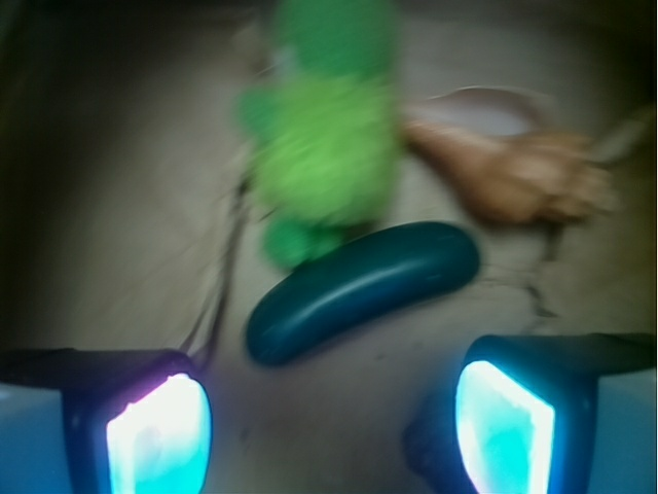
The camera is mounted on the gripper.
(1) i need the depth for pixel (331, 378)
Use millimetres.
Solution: That's 110 mm.
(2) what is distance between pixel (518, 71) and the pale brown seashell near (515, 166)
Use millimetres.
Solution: The distance is about 40 mm.
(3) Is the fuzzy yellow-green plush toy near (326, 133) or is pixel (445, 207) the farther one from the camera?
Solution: Pixel (445, 207) is farther.
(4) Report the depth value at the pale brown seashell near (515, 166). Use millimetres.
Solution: About 88 mm.
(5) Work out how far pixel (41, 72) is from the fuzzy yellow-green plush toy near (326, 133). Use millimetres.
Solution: It comes to 116 mm.
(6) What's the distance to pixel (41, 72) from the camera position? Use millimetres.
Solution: 114 mm, roughly.
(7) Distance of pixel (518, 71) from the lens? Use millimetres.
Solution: Close to 103 mm.
